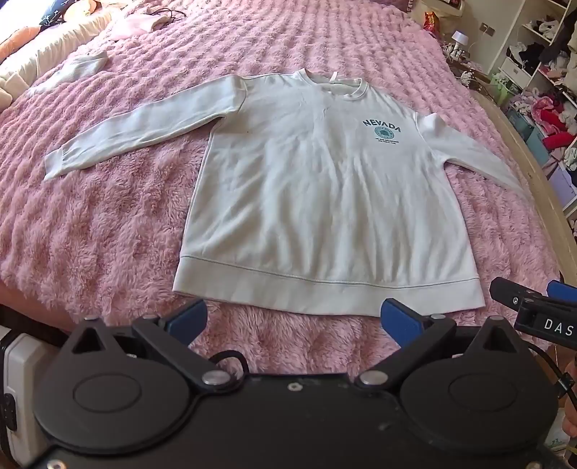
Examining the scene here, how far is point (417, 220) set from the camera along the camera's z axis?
442 millimetres

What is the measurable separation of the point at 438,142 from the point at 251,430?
0.709 m

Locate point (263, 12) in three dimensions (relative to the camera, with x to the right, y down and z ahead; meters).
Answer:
(-0.174, -1.215, 1.072)

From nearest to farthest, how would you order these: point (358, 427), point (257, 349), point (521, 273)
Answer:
point (358, 427) → point (257, 349) → point (521, 273)

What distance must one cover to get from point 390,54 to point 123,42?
1179 millimetres

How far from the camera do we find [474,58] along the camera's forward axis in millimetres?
1698

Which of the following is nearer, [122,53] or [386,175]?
[386,175]

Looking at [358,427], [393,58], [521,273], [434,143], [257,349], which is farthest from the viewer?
[393,58]

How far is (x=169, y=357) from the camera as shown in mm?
66

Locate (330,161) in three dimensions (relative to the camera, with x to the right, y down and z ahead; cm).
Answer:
(6.3, -13.7, 47.6)

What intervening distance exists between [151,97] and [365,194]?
0.541 meters

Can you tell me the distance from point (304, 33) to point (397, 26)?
0.807 m

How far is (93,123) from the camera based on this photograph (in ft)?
1.478

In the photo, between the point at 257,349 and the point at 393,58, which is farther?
the point at 393,58

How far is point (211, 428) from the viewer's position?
4.5 cm

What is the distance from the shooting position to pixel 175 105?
0.507 m

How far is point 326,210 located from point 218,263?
7.38 inches

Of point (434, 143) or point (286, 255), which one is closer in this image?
point (286, 255)

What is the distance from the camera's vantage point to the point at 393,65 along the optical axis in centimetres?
85.7

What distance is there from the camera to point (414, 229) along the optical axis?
0.432 metres

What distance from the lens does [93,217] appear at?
0.351m

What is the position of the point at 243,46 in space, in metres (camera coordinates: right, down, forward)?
(-0.178, -0.651, 0.744)

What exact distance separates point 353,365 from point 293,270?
153 mm
